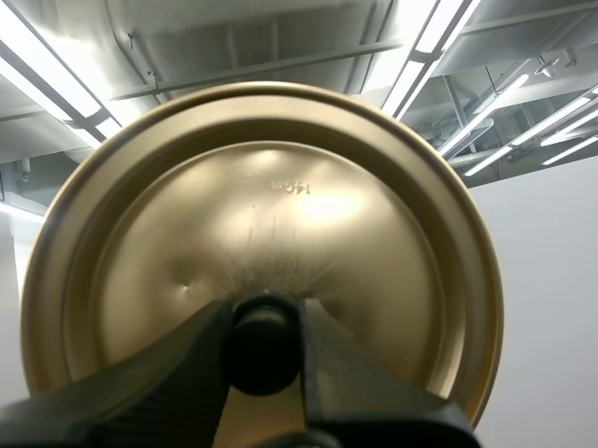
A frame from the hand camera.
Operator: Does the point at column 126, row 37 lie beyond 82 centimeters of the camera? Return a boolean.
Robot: True
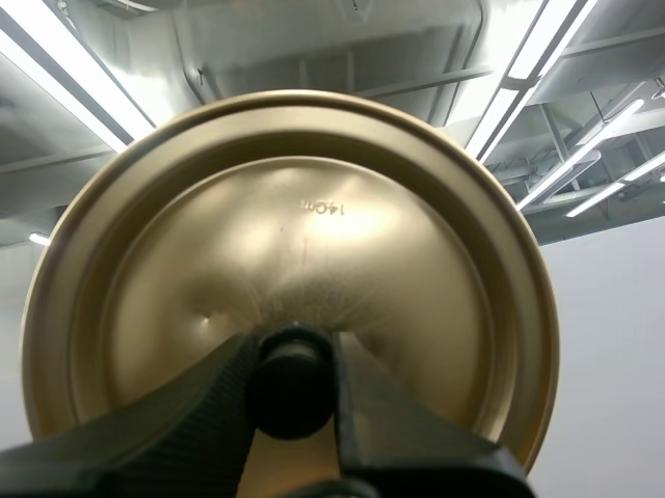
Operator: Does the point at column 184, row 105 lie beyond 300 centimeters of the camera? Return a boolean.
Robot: False
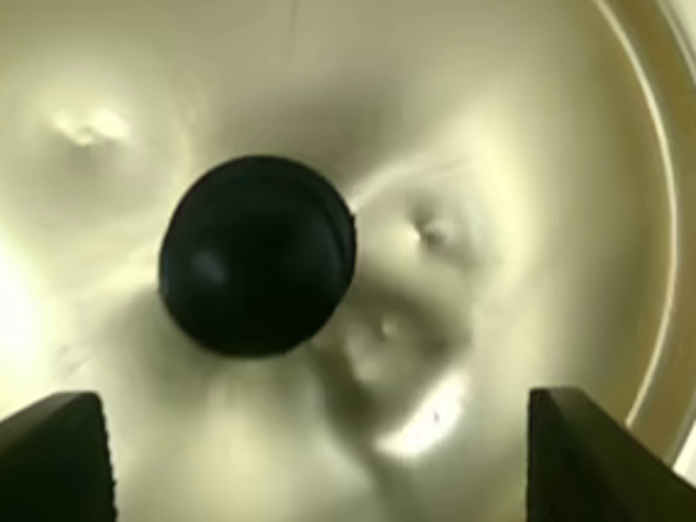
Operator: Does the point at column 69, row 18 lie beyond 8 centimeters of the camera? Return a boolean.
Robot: True
